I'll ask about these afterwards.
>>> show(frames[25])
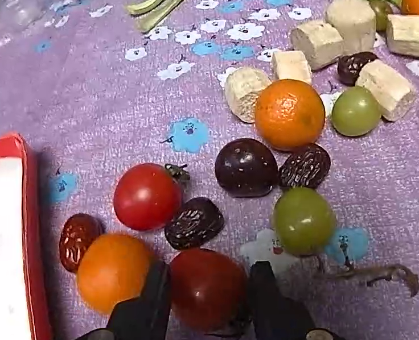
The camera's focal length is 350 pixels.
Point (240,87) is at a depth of 18.5 cm.
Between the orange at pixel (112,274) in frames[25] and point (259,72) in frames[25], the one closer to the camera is the orange at pixel (112,274) in frames[25].
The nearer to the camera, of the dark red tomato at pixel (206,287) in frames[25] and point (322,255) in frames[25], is the dark red tomato at pixel (206,287) in frames[25].
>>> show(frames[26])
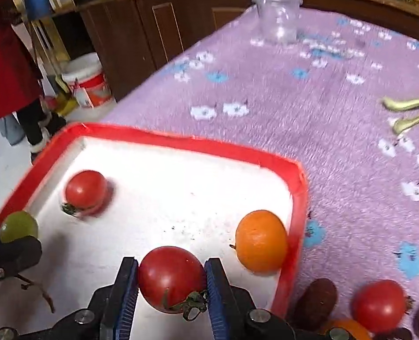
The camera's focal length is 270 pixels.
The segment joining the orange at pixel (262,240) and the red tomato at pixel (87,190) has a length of 12.1 cm.
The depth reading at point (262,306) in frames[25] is 9.3 cm.
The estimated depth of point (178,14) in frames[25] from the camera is 29.7 cm.
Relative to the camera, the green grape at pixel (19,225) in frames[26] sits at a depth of 13.4 cm.
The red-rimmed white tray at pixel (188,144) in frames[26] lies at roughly 20.4 cm from the camera.
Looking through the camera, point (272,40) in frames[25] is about 23.6 cm away.
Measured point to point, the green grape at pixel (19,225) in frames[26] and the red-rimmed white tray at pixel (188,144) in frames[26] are 13.3 cm apart.
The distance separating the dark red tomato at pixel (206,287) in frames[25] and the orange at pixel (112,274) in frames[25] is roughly 4.1 cm.
